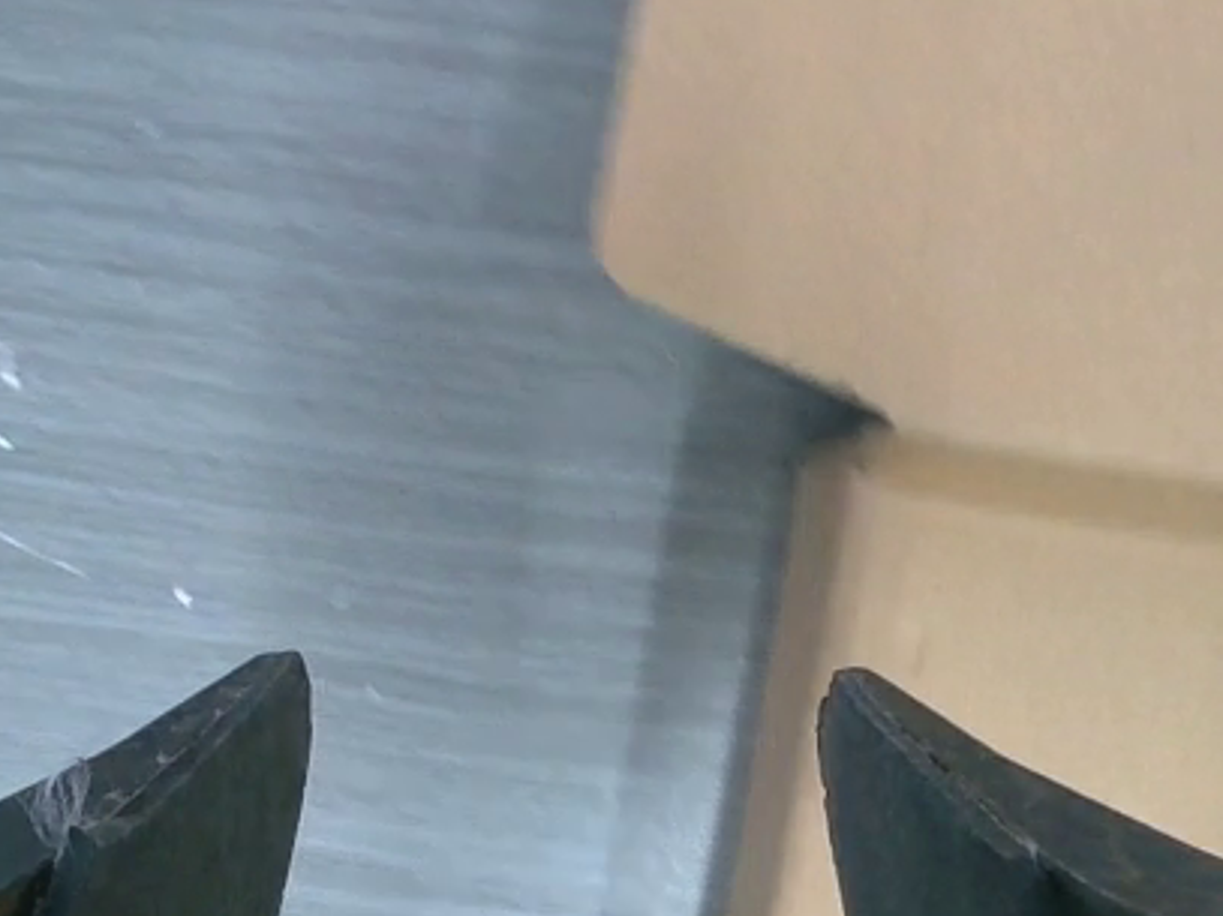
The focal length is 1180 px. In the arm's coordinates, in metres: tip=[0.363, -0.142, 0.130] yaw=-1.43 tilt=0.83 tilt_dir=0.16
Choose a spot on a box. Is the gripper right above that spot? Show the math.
Box: pixel (1191, 406)
Spot straight below the gripper: (571, 587)
Gap right in the image ≈ 0.113 m
Gap up in the image ≈ 0.039 m
Image right, in the arm's axes = (cos(yaw), sin(yaw)) = (cos(-1.43), sin(-1.43)) = (0.140, -0.990)
Image up, in the arm's axes = (-sin(yaw), cos(yaw)) = (0.990, 0.140)
Move = gap right · image right + gap up · image up = 0.113 · (0.140, -0.990) + 0.039 · (0.990, 0.140) = (0.054, -0.106) m
New position = tip + move = (0.363, -0.142) + (0.054, -0.106) = (0.417, -0.248) m
Distance to move = √(0.054² + (-0.106)²) = 0.119 m
Lined up (within 0.02 m)? 0.119 ≥ 0.02, so no
